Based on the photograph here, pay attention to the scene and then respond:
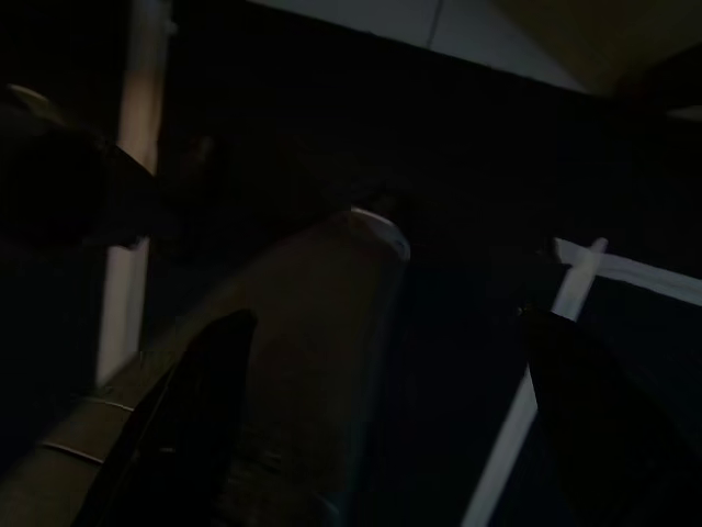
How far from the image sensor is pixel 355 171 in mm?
568

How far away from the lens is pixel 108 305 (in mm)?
642

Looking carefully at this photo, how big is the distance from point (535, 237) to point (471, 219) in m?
0.084

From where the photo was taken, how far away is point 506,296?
0.569 metres

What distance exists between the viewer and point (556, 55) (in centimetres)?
53.3

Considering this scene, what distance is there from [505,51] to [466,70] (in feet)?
0.166

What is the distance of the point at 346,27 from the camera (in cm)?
55.0

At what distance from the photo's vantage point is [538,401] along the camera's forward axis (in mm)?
95

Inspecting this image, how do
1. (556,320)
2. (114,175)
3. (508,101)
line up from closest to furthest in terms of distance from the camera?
(556,320), (114,175), (508,101)

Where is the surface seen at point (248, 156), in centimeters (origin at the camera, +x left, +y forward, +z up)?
(13.3, 57.4, 12.8)

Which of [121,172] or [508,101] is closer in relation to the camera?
[121,172]

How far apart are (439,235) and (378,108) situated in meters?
0.177

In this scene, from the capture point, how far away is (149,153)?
587 millimetres

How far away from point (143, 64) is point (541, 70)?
0.499 m

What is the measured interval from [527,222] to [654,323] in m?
0.200

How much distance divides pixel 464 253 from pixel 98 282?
1.691 feet

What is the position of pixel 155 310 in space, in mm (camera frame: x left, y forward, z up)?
(280, 632, -77)

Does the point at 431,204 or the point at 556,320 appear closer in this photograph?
the point at 556,320

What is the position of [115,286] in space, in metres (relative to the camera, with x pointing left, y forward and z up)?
(0.335, 0.631, -0.043)

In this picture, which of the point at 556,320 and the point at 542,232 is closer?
the point at 556,320

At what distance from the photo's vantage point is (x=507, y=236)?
562mm

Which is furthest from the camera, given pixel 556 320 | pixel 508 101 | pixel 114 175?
pixel 508 101

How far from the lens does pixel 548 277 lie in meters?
0.562
